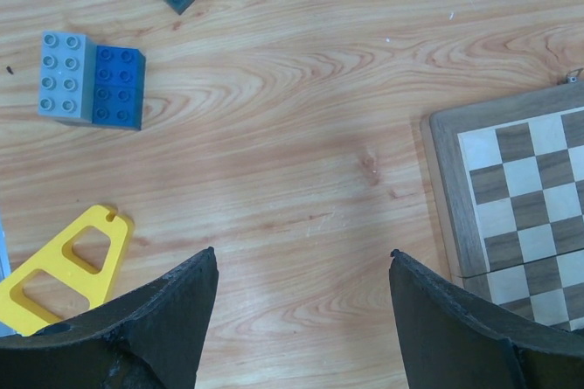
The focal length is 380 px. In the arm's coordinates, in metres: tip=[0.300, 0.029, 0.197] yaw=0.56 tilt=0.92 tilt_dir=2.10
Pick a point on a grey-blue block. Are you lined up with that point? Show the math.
Grey-blue block: pixel (69, 48)
Where the gripper would land if it went straight down: (295, 238)
Gap right in the picture ≈ -0.174 m
Gap up in the picture ≈ 0.143 m
Picture right, in the arm's axes = (cos(yaw), sin(yaw)) = (cos(0.56), sin(0.56)) = (0.847, 0.531)
Picture up, in the arm's axes = (-sin(yaw), cos(yaw)) = (-0.531, 0.847)
Move = gap right · picture right + gap up · picture up = -0.174 · (0.847, 0.531) + 0.143 · (-0.531, 0.847) = (-0.223, 0.029) m
Target = tip + move = (0.300, 0.029) + (-0.223, 0.029) = (0.077, 0.058) m
Length of the move = √((-0.223)² + 0.029²) = 0.225 m
Lined up (within 0.02 m)? 0.225 ≥ 0.02, so no
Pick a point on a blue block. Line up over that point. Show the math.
Blue block: pixel (118, 100)
Where the gripper would land if it went straight down: (295, 238)
Gap right in the picture ≈ -0.147 m
Gap up in the picture ≈ 0.111 m
Picture right, in the arm's axes = (cos(yaw), sin(yaw)) = (cos(0.56), sin(0.56)) = (0.847, 0.531)
Picture up, in the arm's axes = (-sin(yaw), cos(yaw)) = (-0.531, 0.847)
Move = gap right · picture right + gap up · picture up = -0.147 · (0.847, 0.531) + 0.111 · (-0.531, 0.847) = (-0.183, 0.016) m
Target = tip + move = (0.300, 0.029) + (-0.183, 0.016) = (0.117, 0.045) m
Length of the move = √((-0.183)² + 0.016²) = 0.184 m
Lined up already (within 0.02 m)? 0.184 ≥ 0.02, so no
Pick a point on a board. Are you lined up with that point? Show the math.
Board: pixel (553, 155)
Where the gripper would land if it went straight down: (295, 238)
Gap right in the picture ≈ 0.222 m
Gap up in the picture ≈ 0.074 m
Picture right, in the arm's axes = (cos(yaw), sin(yaw)) = (cos(0.56), sin(0.56)) = (0.847, 0.531)
Picture up, in the arm's axes = (-sin(yaw), cos(yaw)) = (-0.531, 0.847)
Move = gap right · picture right + gap up · picture up = 0.222 · (0.847, 0.531) + 0.074 · (-0.531, 0.847) = (0.149, 0.181) m
Target = tip + move = (0.300, 0.029) + (0.149, 0.181) = (0.449, 0.210) m
Length of the move = √(0.149² + 0.181²) = 0.234 m
Lined up (within 0.02 m)? 0.234 ≥ 0.02, so no
